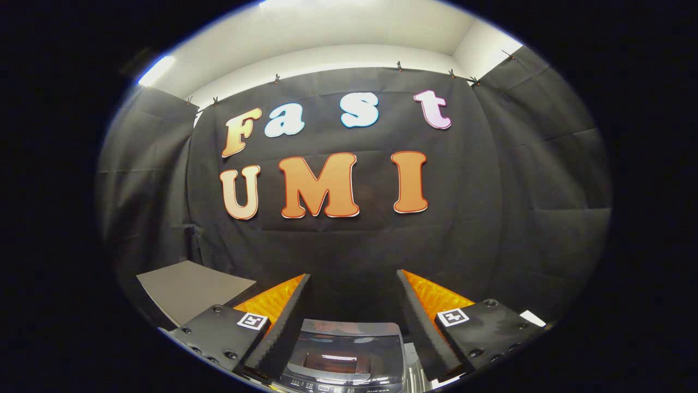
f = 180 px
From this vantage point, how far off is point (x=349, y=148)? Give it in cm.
80.0 cm
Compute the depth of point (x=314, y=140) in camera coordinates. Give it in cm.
81.3 cm
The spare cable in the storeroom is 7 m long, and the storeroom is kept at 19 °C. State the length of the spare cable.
The spare cable is 7 m long.
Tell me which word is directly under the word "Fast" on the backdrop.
The word "UMI" is under "Fast".
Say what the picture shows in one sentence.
It shows a wide-angle gripper view of a black cloth backdrop decorated with large colourful letters.
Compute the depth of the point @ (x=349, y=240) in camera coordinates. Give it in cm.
79.2 cm
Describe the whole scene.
A fisheye view shows black cloth hung as a backdrop, with colourful cut-out letters on it spelling "Fast UMI". Two orange and black gripper fingers reach in from the bottom, each with a small black-and-white marker near its base. Between them is a dark, see-through object, and a grey flat panel lies to the left.
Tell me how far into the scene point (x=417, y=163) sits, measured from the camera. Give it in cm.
77.7 cm
